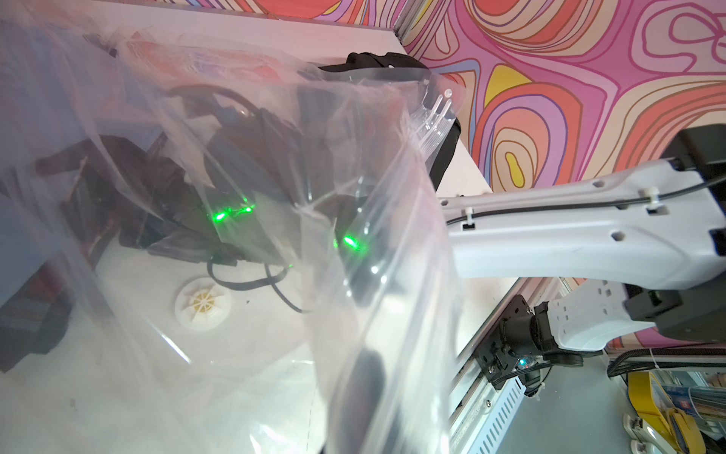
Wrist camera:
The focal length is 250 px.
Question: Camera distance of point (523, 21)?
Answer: Approx. 57.7 cm.

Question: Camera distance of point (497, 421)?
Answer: Approx. 42.5 cm.

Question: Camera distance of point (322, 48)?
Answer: Approx. 57.4 cm.

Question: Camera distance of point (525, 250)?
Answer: Approx. 16.6 cm.

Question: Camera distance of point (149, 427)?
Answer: Approx. 24.0 cm.

